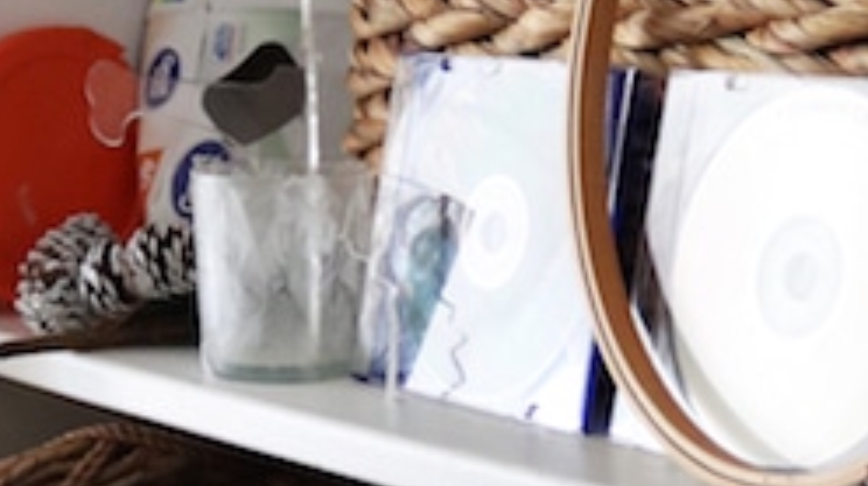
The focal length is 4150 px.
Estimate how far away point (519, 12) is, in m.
1.36
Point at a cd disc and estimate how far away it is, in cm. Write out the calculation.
Pixel: (803, 277)
Edges: (775, 459), (834, 85)
Span in the image = sqrt((834 - 775)^2 + (459 - 85)^2) = 379 px
True span ≈ 10.9 cm
Distance = focal length * true span / span in the image = 4150 * 10.9 / 379 = 119.4 cm
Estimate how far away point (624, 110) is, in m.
1.27
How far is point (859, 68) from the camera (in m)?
1.21
